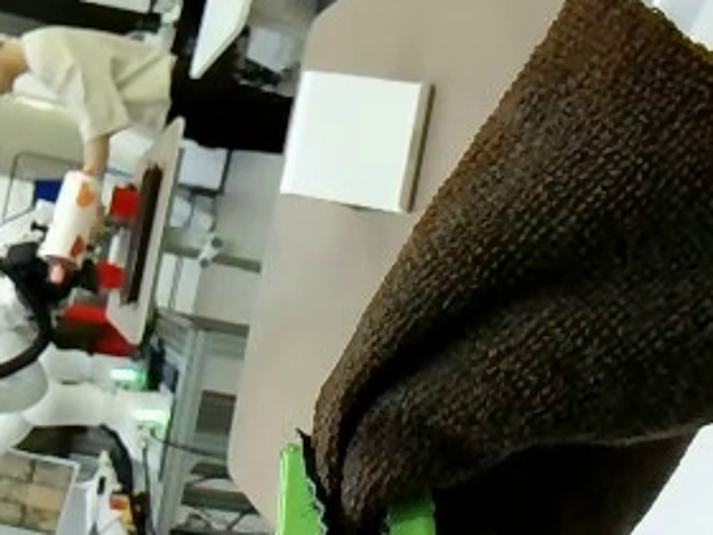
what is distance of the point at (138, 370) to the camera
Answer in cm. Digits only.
266.8
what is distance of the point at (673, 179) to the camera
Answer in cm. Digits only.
11.3
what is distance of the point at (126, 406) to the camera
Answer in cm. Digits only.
235.8
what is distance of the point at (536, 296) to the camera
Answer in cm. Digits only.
12.2
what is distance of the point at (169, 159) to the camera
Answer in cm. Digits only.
235.3
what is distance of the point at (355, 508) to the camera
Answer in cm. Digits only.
13.0
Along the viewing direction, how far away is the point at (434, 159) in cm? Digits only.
72.1
